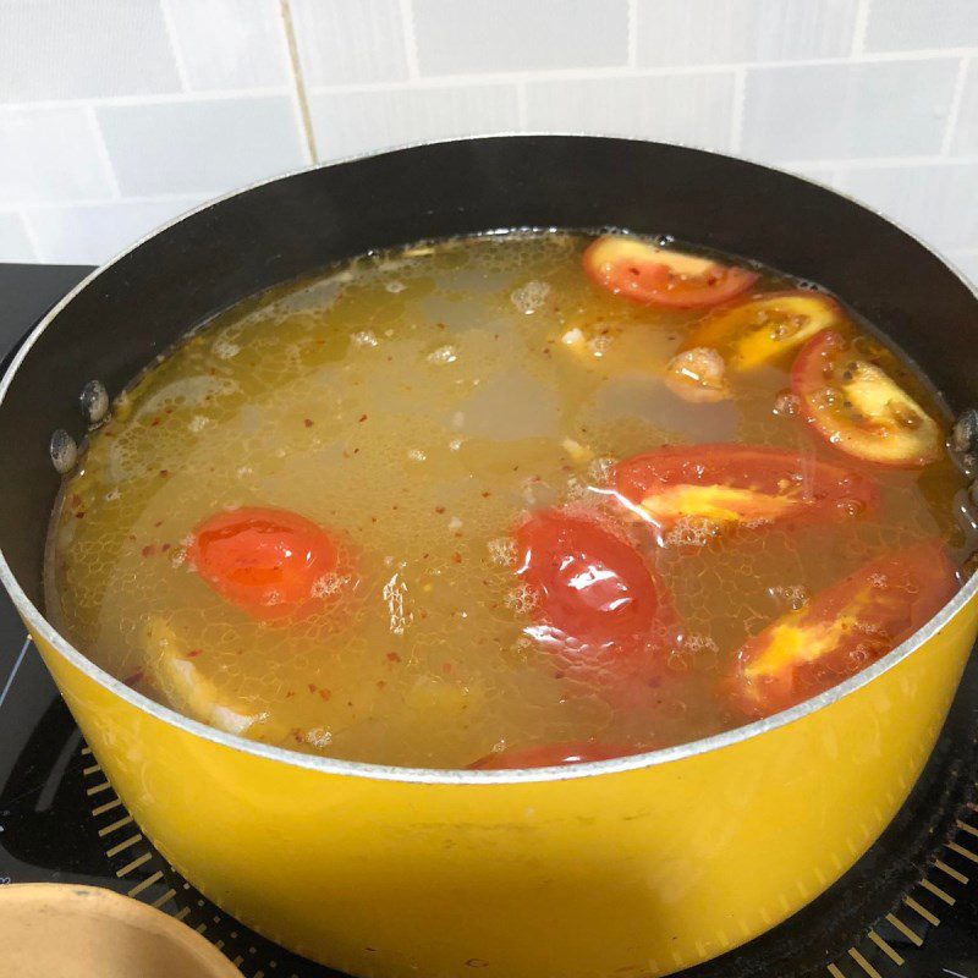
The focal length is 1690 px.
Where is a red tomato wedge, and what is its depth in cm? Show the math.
Location: (739, 488)
Opposite edges: (611, 483), (878, 490)
Apparent size = sqrt((878 - 611)**2 + (490 - 483)**2) = 267 px
Real size ~ 6.2 cm
Depth = focal length * real size / apparent size = 1690 * 6.2 / 267 = 39.2 cm
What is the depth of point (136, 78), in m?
0.490
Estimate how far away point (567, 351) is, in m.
0.437
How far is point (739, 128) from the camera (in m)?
0.497
